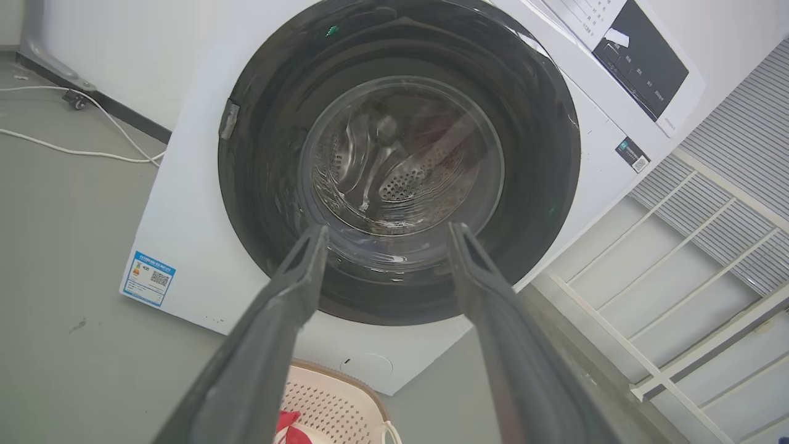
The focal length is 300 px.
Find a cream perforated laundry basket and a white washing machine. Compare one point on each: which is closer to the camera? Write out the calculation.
Cream perforated laundry basket: at (343, 418), depth ~ 56.4 cm
White washing machine: at (390, 118), depth ~ 43.6 cm
Compare the depths: 43.6 < 56.4
Closer to the camera: white washing machine
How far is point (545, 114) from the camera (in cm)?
37.4
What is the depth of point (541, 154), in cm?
40.2
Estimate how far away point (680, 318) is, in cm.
157.5
